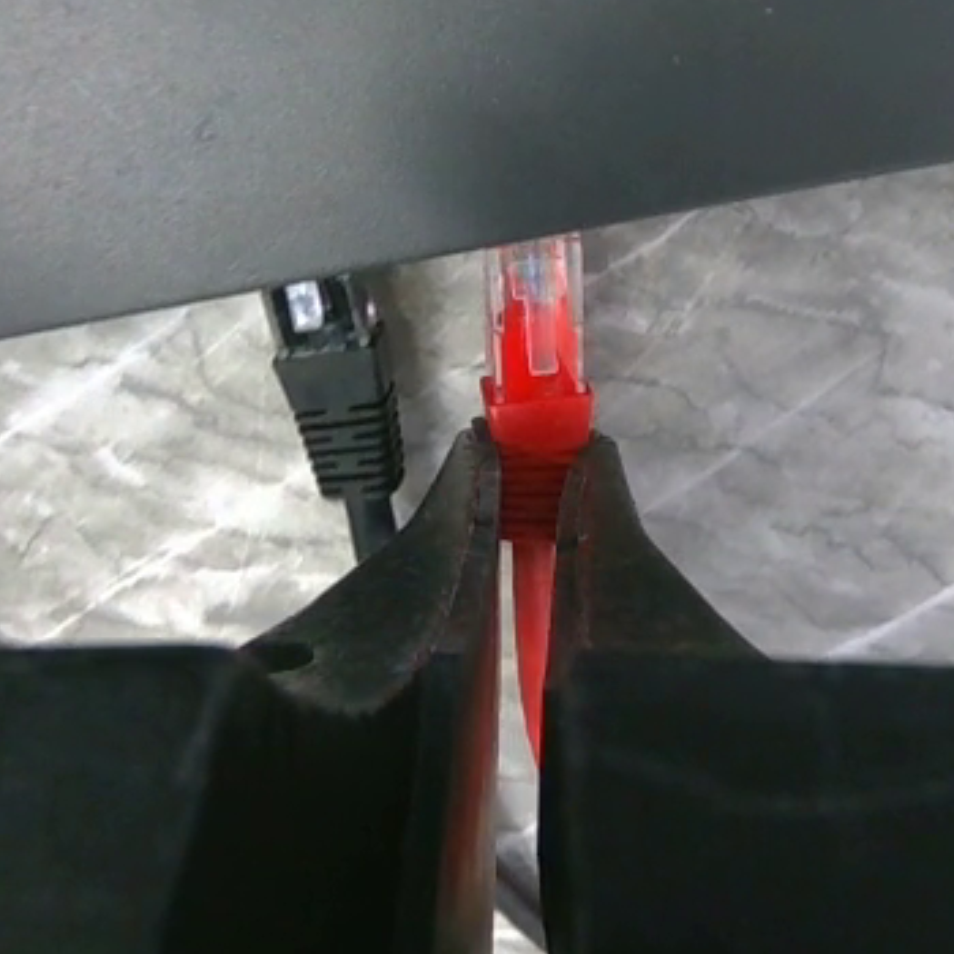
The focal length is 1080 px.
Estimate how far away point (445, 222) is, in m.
0.116
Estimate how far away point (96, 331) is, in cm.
14.9
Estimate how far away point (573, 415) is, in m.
0.135
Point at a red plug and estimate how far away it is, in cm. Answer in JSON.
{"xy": [535, 388], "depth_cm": 13.4}
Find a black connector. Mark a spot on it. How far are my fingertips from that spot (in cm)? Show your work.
Where the fingertips would meet: at (537, 460), depth ≈ 14.9 cm
Black connector: at (333, 358), depth ≈ 13.4 cm
Forward = object depth − fingertip depth = 13.4 − 14.9 = -1.5 cm
Right of the fingertips ≈ -2.5 cm
Down from the fingertips ≈ -1.5 cm
Total distance = √(forward² + right² + down²) = √((-1.5)² + (-2.5)² + (-1.5)²) = 3.3 cm
